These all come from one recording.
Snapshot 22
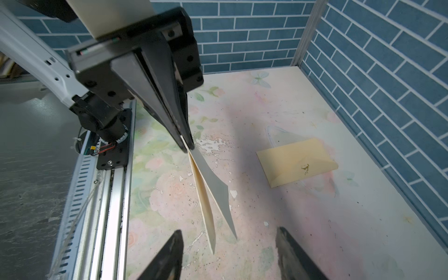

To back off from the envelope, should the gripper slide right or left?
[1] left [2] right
[1]

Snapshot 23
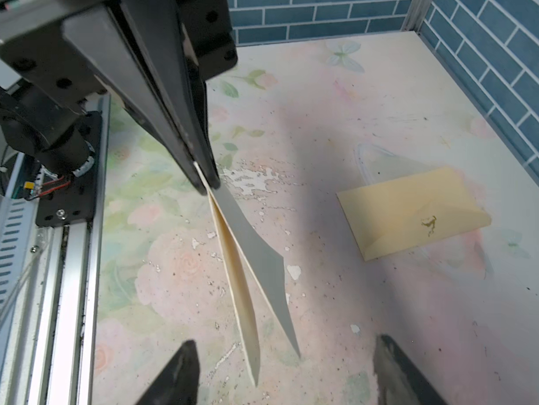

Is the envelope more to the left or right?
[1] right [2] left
[1]

